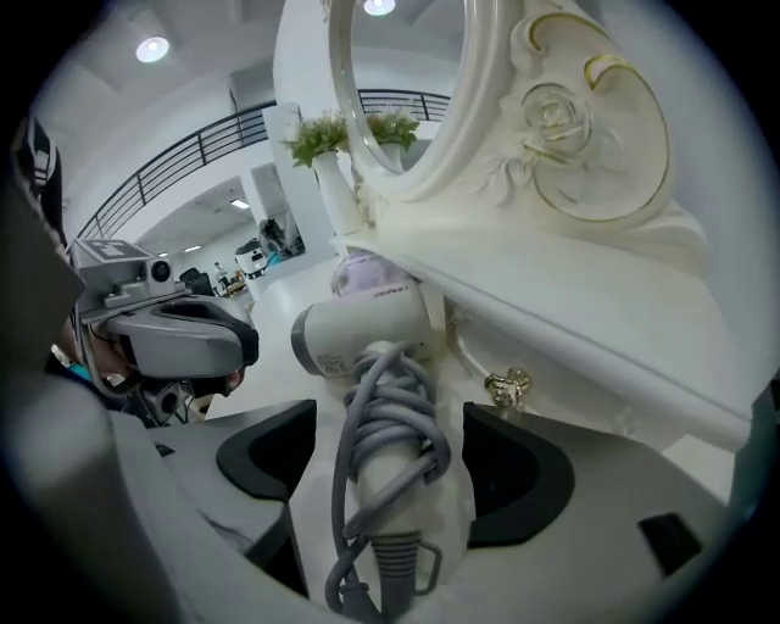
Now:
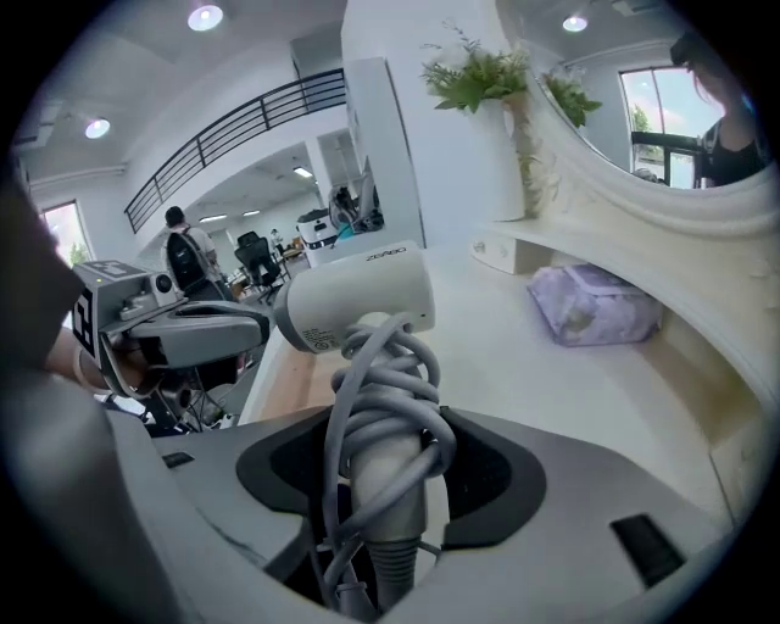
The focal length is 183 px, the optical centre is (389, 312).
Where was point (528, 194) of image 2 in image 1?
[363, 211]
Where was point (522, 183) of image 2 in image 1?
[356, 205]
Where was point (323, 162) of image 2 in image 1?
[258, 194]
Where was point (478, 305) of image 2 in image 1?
[319, 292]
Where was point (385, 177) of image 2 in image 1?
[301, 208]
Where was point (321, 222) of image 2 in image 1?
[257, 252]
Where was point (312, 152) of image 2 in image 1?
[246, 185]
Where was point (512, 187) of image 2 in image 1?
[346, 210]
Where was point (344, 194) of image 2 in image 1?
[272, 225]
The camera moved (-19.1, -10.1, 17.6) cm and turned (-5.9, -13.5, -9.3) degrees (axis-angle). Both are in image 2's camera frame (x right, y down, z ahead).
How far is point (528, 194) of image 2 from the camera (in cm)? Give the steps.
Same point in image 1: (363, 211)
Lens distortion: too large to triangulate
Estimated depth ≈ 27.3 cm
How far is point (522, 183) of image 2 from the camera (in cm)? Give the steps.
Same point in image 1: (356, 205)
Lens distortion: too large to triangulate
Estimated depth ≈ 26.2 cm
